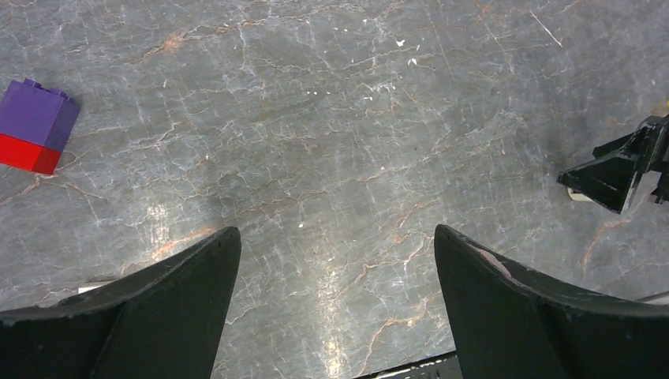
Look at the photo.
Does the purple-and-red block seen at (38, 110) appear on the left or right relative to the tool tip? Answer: left
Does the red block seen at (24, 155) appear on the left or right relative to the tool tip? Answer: left
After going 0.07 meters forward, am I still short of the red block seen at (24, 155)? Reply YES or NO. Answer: YES
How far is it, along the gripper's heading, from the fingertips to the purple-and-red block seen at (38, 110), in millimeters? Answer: 115
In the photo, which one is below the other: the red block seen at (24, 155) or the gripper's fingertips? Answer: the gripper's fingertips
